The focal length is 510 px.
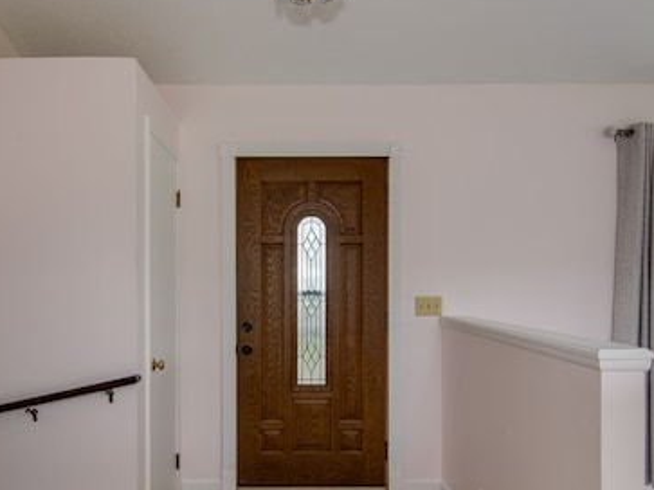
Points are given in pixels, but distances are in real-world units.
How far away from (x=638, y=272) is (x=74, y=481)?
327cm

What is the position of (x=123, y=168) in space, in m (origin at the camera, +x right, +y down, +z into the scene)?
(-0.93, -0.34, 2.32)

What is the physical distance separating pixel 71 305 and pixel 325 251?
60.2 inches

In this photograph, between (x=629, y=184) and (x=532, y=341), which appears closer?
(x=532, y=341)

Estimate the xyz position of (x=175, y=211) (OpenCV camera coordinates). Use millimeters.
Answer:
(-916, -190, 3064)

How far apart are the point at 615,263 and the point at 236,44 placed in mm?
2615

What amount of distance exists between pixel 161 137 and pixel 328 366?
5.46 feet

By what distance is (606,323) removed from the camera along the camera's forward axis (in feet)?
10.8

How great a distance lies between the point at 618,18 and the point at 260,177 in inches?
82.1

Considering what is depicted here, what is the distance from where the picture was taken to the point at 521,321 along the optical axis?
3.27 metres

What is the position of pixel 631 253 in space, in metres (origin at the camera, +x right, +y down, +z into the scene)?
(1.80, 0.07, 3.17)

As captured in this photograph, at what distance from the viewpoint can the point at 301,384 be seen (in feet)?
10.4

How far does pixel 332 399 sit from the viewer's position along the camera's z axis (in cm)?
316

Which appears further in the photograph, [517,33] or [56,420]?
[517,33]

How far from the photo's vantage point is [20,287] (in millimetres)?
2255

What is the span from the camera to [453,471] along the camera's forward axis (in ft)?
9.60

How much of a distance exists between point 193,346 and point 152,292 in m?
0.72

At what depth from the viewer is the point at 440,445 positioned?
10.3 ft

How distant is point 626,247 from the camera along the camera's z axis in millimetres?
3201

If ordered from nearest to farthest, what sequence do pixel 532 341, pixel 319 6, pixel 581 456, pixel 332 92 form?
pixel 581 456, pixel 532 341, pixel 319 6, pixel 332 92

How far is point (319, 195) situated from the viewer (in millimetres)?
3258

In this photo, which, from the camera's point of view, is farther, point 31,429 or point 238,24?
point 238,24

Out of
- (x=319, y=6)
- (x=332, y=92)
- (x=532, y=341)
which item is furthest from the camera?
(x=332, y=92)
